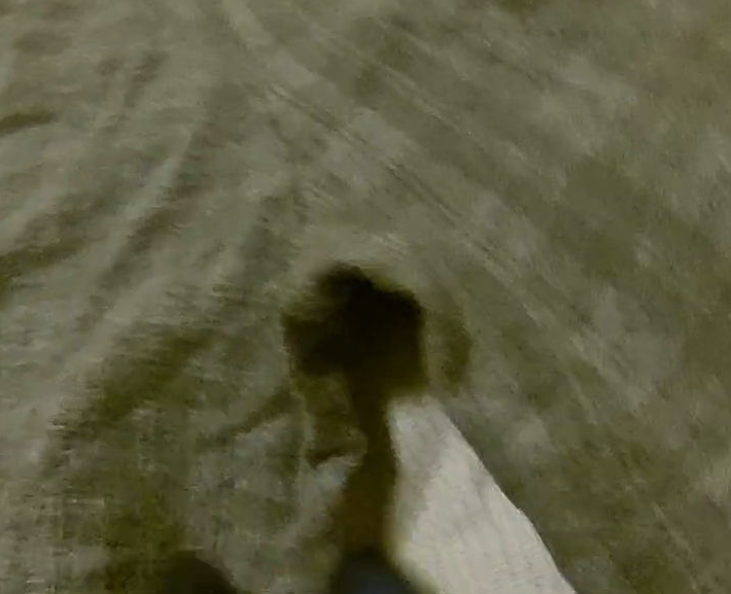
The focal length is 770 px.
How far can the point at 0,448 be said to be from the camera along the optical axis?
0.162 metres

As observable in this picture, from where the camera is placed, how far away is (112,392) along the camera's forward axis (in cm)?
15.4

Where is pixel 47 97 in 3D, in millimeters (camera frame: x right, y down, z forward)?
(-96, -65, 224)

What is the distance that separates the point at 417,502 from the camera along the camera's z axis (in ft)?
0.441

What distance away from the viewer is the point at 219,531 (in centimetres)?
13.9

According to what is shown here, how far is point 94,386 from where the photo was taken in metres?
0.155

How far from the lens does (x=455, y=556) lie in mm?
131

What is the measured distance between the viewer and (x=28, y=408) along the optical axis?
16.3 centimetres

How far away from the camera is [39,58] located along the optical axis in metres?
0.236

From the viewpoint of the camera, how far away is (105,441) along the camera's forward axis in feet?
0.499
